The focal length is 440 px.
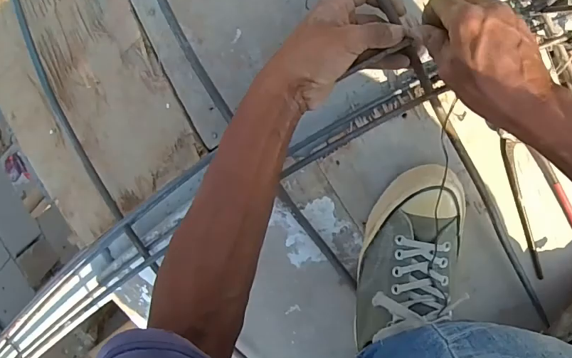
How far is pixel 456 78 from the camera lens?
29.0 centimetres

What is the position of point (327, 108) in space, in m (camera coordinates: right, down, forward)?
(0.041, -0.075, 0.463)

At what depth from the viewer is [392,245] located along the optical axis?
43.1cm

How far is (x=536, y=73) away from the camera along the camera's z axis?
0.257 m

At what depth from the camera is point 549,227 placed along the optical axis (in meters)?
0.440

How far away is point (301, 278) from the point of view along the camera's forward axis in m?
0.510

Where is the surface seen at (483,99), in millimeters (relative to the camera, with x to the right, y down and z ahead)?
(131, -57, 275)

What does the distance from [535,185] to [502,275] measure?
0.117 metres

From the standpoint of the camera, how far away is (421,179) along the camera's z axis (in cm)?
41.4

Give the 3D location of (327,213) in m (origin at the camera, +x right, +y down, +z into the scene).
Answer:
(0.046, 0.038, 0.478)

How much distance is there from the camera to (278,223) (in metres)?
0.487

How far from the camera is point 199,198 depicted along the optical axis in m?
0.329

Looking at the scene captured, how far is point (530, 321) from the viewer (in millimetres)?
458

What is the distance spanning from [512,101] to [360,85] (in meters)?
0.207

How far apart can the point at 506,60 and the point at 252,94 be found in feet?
0.604
